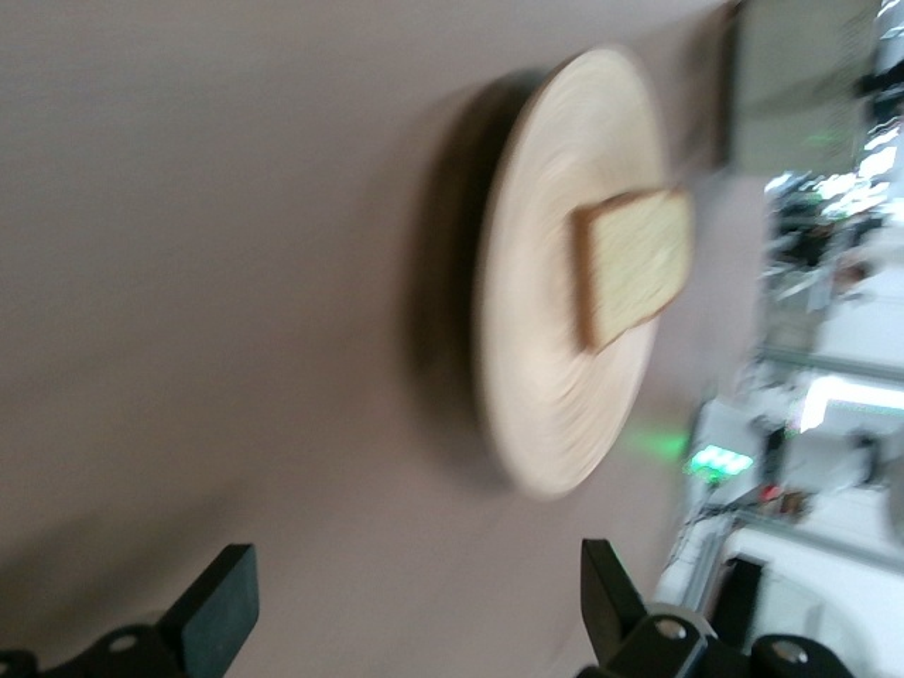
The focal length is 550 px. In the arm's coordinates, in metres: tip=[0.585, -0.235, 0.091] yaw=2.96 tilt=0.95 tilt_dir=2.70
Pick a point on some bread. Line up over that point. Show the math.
Bread: pixel (636, 236)
Where the gripper would land: (239, 462)
Error right in the image ≈ 0.340 m
Error up in the image ≈ 0.060 m
Image right, in the arm's axes = (cos(yaw), sin(yaw)) = (cos(2.96), sin(2.96)) = (-0.984, 0.181)
Image up, in the arm's axes = (-sin(yaw), cos(yaw)) = (-0.181, -0.984)
Move = error right × image right + error up × image up = 0.340 × (-0.984, 0.181) + 0.060 × (-0.181, -0.984) = (-0.345, 0.003) m
Target = tip + move = (0.585, -0.235) + (-0.345, 0.003) = (0.240, -0.232) m
Length of the move = √((-0.345)² + 0.003²) = 0.345 m
Already lined up (within 0.02 m)? 0.345 ≥ 0.02, so no
